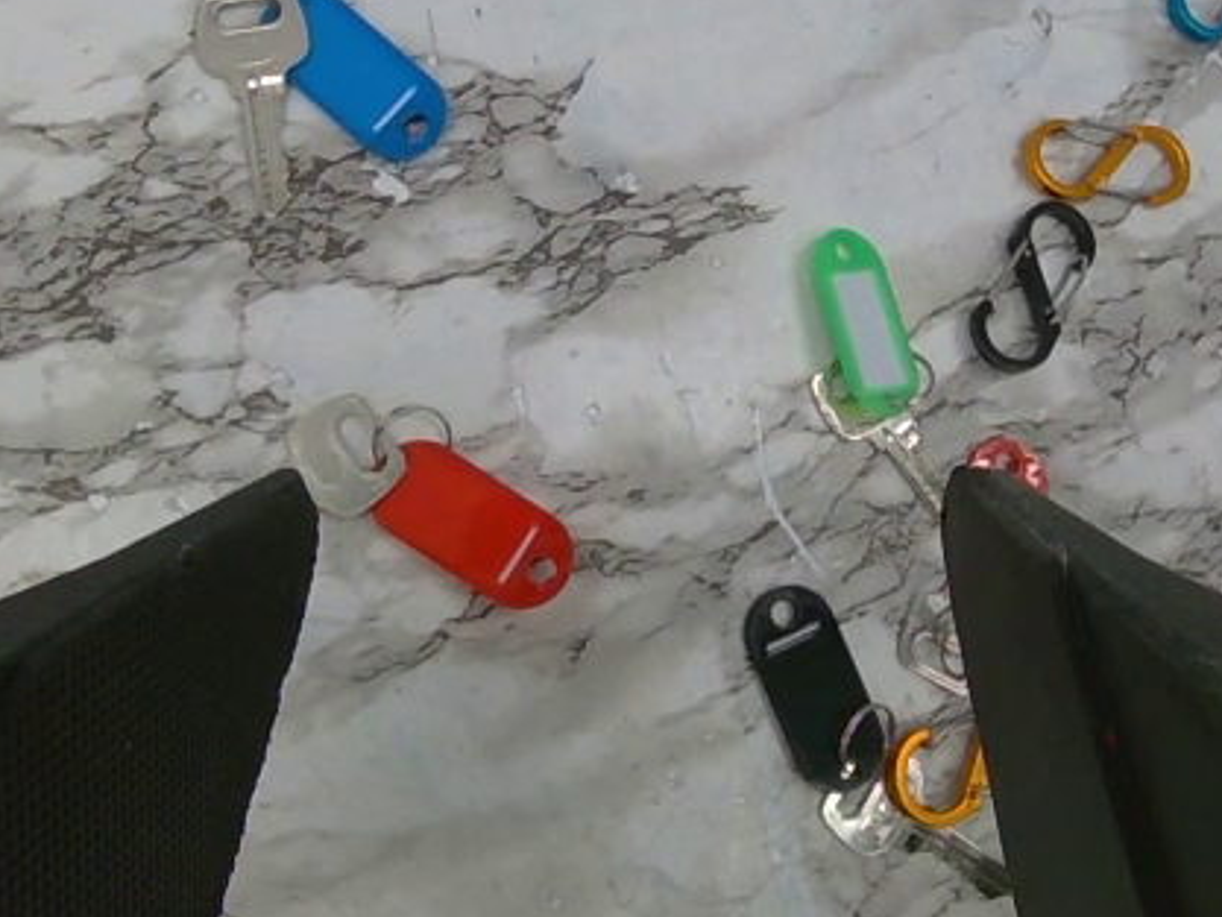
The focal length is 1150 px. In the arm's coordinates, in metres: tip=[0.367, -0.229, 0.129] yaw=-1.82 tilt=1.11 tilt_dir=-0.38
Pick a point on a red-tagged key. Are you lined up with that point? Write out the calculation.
Red-tagged key: pixel (449, 511)
Going straight down, the gripper lands at: (524, 542)
Gap right in the image ≈ -0.016 m
Gap up in the image ≈ 0.006 m
Image right, in the arm's axes = (cos(yaw), sin(yaw)) = (cos(-1.82), sin(-1.82)) = (-0.247, -0.969)
Image up, in the arm's axes = (-sin(yaw), cos(yaw)) = (0.969, -0.247)
Move = gap right × image right + gap up × image up = -0.016 × (-0.247, -0.969) + 0.006 × (0.969, -0.247) = (0.010, 0.014) m
New position = tip + move = (0.367, -0.229) + (0.010, 0.014) = (0.377, -0.215) m
Length of the move = √(0.010² + 0.014²) = 0.017 m
Lined up (within 0.02 m)? 0.017 < 0.02, so yes
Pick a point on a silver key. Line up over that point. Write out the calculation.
Silver key: pixel (253, 57)
Going straight down, the gripper lands at: (524, 542)
Gap right in the image ≈ -0.063 m
Gap up in the image ≈ 0.108 m
Image right, in the arm's axes = (cos(yaw), sin(yaw)) = (cos(-1.82), sin(-1.82)) = (-0.247, -0.969)
Image up, in the arm's axes = (-sin(yaw), cos(yaw)) = (0.969, -0.247)
Move = gap right × image right + gap up × image up = -0.063 × (-0.247, -0.969) + 0.108 × (0.969, -0.247) = (0.120, 0.034) m
New position = tip + move = (0.367, -0.229) + (0.120, 0.034) = (0.487, -0.195) m
Length of the move = √(0.120² + 0.034²) = 0.125 m
Already lined up (within 0.02 m)? 0.125 ≥ 0.02, so no
